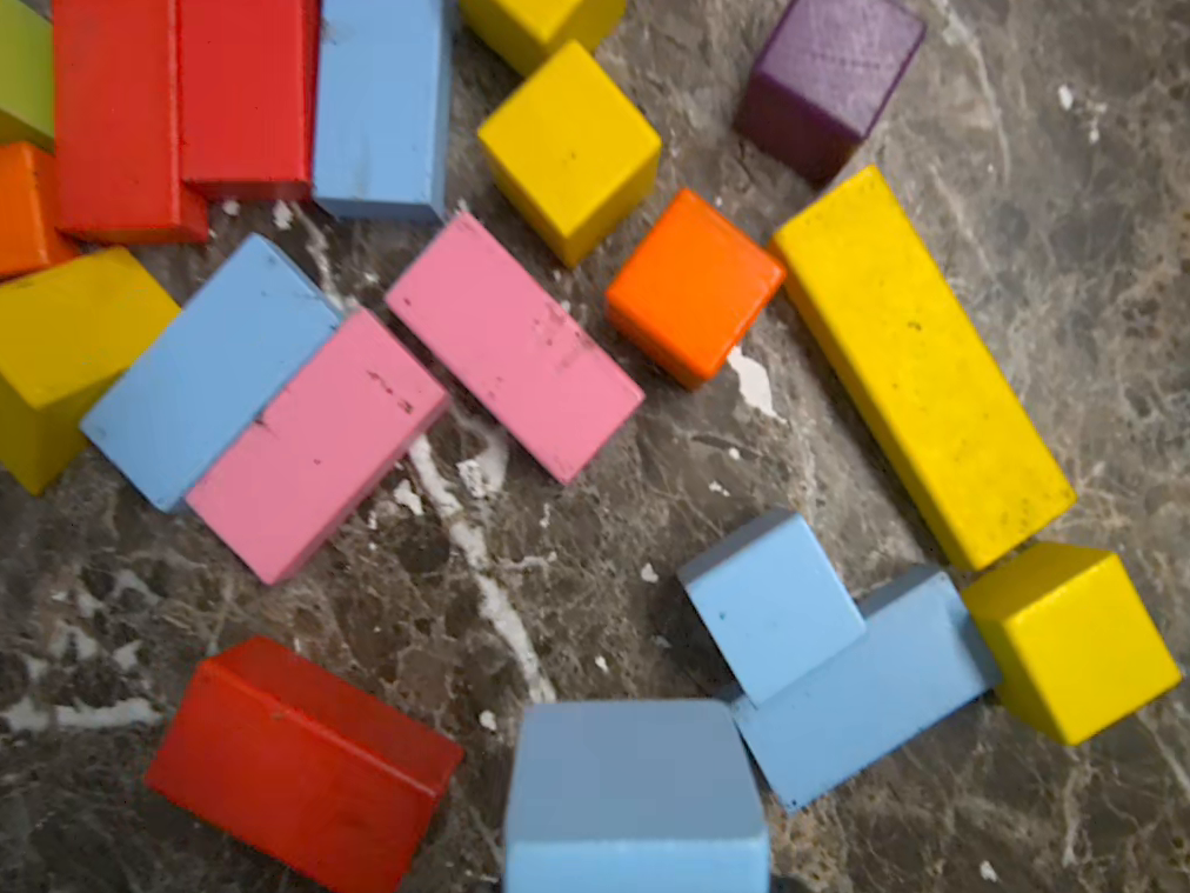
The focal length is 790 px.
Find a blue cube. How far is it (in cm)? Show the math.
Location: (382, 53)
Opposite edges: (317, 72), (449, 77)
Size in pixels = √((449 - 317)² + (77 - 72)²) = 132 px
True size ≈ 3.1 cm
Distance = focal length × true size / size in pixels = 790 × 3.1 / 132 = 18.6 cm
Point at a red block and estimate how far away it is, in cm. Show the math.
Location: (288, 759)
Opposite edges: (183, 700), (423, 832)
Size in pixels = √((423 - 183)² + (832 - 700)²) = 274 px
True size ≈ 5.8 cm
Distance = focal length × true size / size in pixels = 790 × 5.8 / 274 = 16.7 cm
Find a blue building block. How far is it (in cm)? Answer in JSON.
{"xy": [633, 818], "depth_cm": 8.8}
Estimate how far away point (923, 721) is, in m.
0.185
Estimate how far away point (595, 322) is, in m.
0.200
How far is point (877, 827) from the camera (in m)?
0.201
